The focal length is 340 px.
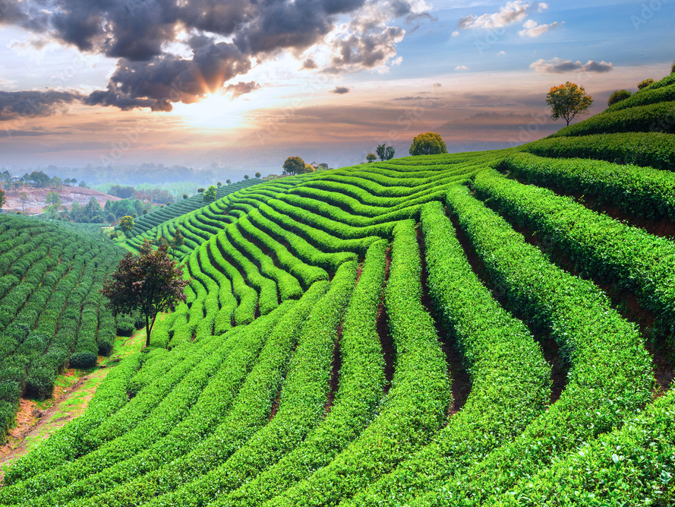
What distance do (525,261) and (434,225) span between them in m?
11.6

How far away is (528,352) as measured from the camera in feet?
45.2

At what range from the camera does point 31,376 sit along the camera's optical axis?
1048 inches

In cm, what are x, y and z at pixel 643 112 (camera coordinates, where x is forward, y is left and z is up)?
(2753, -2493, 1149)

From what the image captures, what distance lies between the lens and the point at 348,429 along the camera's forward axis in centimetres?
1330

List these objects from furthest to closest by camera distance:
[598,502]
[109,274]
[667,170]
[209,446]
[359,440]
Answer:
1. [109,274]
2. [667,170]
3. [209,446]
4. [359,440]
5. [598,502]

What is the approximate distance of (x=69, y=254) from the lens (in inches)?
2433

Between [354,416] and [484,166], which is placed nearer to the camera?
[354,416]

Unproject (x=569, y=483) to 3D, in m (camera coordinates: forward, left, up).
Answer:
(7.40, -5.06, -5.02)

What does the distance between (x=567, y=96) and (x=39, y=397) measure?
8736 centimetres

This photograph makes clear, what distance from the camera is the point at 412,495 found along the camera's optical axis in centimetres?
951

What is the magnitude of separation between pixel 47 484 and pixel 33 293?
37.8 meters

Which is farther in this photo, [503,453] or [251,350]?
[251,350]

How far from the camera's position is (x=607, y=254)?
50.6 feet

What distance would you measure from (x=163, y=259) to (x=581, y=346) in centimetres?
3647

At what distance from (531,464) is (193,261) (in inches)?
2587

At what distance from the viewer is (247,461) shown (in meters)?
13.1

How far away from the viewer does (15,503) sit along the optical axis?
14.3 metres

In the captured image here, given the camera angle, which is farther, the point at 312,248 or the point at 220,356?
the point at 312,248

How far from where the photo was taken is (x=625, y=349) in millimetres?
11412

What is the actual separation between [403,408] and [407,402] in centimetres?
42

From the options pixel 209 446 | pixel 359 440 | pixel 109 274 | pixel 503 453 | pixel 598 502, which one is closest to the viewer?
pixel 598 502

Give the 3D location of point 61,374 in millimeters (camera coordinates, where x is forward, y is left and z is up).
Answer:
(30588, 24077, -10567)
